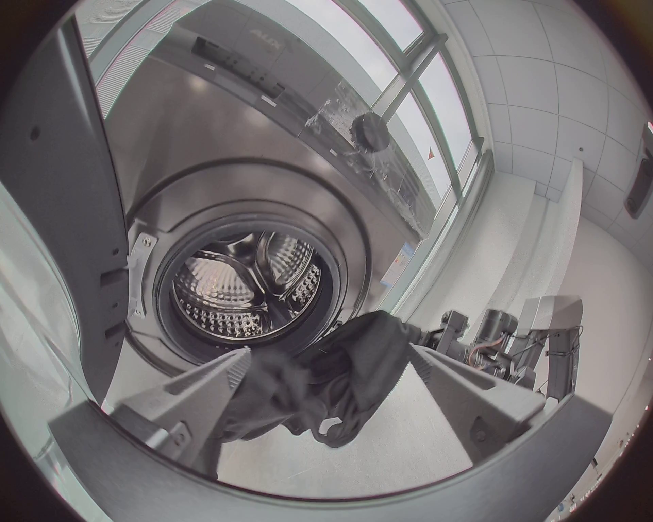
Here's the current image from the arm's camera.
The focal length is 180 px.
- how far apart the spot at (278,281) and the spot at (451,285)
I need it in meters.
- 2.172 m
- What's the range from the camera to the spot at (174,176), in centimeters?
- 14.5 cm
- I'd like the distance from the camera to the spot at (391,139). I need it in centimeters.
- 25.1 cm
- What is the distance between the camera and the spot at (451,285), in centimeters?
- 191.0 cm
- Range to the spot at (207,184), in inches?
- 6.7 in
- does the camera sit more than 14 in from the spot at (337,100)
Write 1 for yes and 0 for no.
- 0
